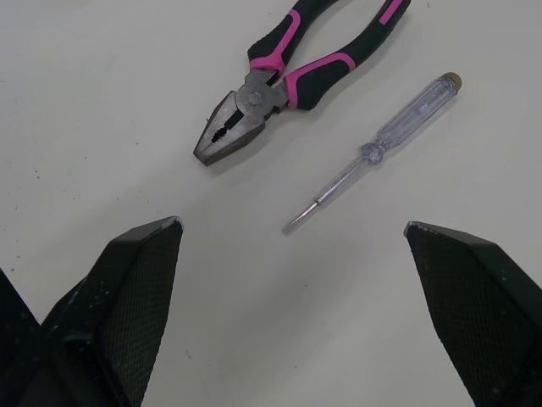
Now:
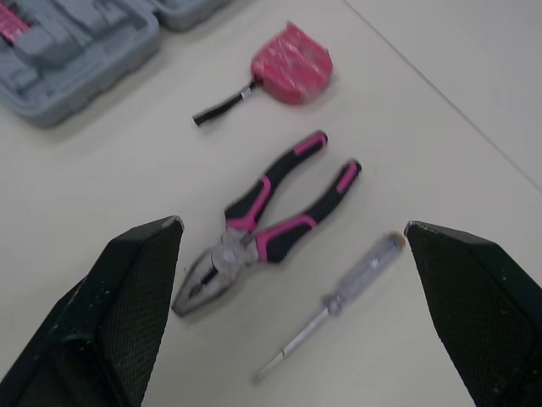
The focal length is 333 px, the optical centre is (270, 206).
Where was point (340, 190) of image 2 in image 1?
[384, 23]
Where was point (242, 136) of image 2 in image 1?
out of view
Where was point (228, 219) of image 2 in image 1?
[252, 59]
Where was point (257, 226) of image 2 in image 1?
[286, 67]
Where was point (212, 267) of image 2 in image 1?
[237, 111]
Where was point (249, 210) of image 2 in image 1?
[276, 49]
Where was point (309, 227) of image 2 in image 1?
[347, 69]
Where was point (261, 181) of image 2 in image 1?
[289, 16]
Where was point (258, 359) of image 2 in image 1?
[290, 210]
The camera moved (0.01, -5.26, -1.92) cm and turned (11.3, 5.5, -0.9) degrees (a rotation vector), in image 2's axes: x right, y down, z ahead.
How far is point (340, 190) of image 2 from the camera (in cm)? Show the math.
Same point in image 1: (384, 23)
Lens distortion: small
Without the rotation = (384, 23) rotated by (-11.3, -5.5, 0.9) degrees = (344, 106)
Shift in y = 106 - 190 = -84 px
Pixels from centre = 106 - 206 = -100 px
Depth = (focal length * move down - pixels from centre * move ahead) / shift = (333 * (-5.26) - (-100) * (-1.92)) / (-84) = (-1751.58 - 192) / (-84) = -1943.58 / (-84) = 23.1 cm
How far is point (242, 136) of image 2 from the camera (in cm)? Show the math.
Same point in image 1: out of view, so can't triangulate
Depth ~ 23.4 cm
